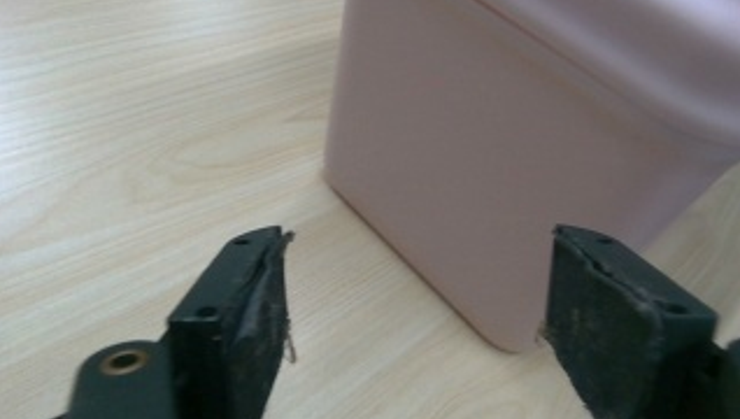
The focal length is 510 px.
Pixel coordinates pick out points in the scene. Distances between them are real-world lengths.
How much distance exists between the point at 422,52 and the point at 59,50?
0.241 meters

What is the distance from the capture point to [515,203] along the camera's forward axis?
0.177 metres

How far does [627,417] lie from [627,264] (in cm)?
2.4

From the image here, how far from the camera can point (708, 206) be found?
0.337 meters

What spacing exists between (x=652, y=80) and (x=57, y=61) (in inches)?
12.18

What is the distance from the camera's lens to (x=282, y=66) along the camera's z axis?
34.3 cm

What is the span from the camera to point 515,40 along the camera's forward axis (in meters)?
0.153

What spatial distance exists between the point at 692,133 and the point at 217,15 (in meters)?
0.333

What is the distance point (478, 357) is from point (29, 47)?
0.305 metres

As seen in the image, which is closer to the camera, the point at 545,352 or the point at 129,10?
the point at 545,352

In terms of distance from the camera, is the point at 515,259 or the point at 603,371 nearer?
the point at 603,371

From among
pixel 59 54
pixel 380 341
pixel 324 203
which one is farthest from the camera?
pixel 59 54

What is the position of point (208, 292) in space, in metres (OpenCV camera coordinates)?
(-0.024, 0.012, 0.076)

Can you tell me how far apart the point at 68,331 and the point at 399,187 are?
0.466 ft

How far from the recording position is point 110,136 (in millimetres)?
265

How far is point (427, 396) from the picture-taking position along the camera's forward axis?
0.201 meters

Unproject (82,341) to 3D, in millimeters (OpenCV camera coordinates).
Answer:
(-107, 49, 189)

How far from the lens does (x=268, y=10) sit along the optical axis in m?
0.392

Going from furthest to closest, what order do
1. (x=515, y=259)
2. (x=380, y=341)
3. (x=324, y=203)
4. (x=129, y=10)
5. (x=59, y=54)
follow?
(x=129, y=10) > (x=59, y=54) > (x=324, y=203) > (x=380, y=341) > (x=515, y=259)

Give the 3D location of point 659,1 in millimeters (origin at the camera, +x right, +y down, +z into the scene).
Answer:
(70, -50, 121)

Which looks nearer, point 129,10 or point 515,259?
point 515,259

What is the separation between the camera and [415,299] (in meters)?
0.233

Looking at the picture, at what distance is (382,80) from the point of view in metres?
0.205
